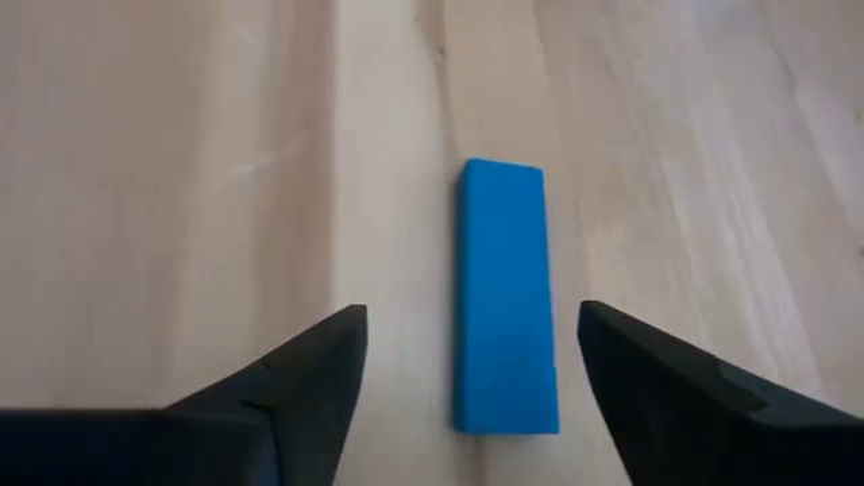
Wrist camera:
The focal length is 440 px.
Q: how far till the fingertips are even with the long blue bar
1) 3 cm 2) 2 cm 3) 7 cm 4) 16 cm
A: 1) 3 cm
Q: On which side, left or right, of the fingers is the long blue bar?
1) left 2) right
A: 2) right
